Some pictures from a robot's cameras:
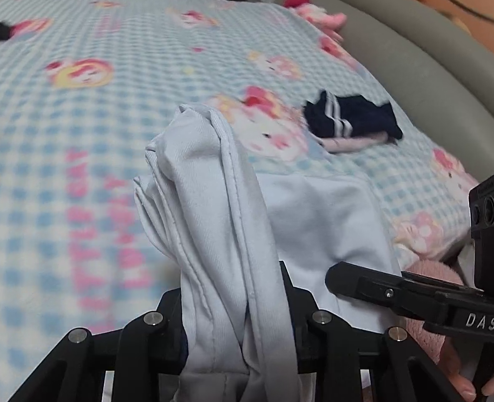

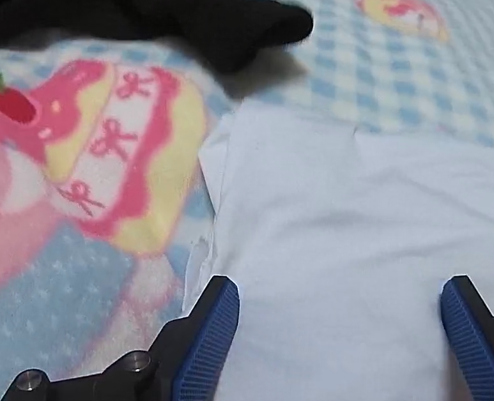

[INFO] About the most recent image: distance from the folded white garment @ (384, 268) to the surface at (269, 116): 79 mm
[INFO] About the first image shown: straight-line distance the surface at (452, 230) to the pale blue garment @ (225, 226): 501 mm
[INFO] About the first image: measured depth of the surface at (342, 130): 420 mm
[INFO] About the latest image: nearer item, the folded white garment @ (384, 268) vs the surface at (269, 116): the folded white garment @ (384, 268)
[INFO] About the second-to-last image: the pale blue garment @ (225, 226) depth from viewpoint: 92 mm
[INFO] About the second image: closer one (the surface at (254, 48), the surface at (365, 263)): the surface at (365, 263)
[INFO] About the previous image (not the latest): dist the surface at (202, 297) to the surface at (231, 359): 25 mm
